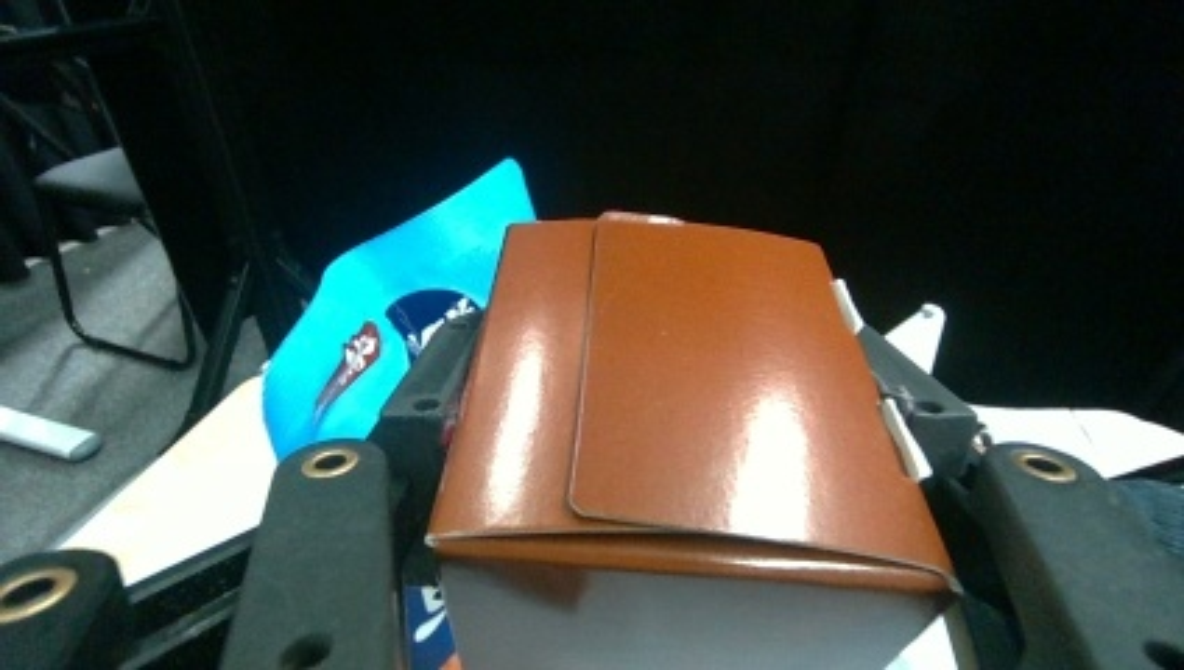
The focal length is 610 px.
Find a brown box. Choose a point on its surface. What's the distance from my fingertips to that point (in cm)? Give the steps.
Where the fingertips would meet: at (643, 375), depth ≈ 11.4 cm
Brown box: at (685, 523), depth ≈ 6.5 cm
Forward = object depth - fingertip depth = 6.5 - 11.4 = -4.9 cm
Right of the fingertips ≈ 0.0 cm
Down from the fingertips ≈ 1.3 cm
Distance = sqrt(forward^2 + right^2 + down^2) = sqrt((-4.9)^2 + 0.0^2 + 1.3^2) = 5.1 cm
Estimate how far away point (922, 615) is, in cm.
6.9
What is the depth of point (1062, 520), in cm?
6.3
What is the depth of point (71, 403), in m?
1.39
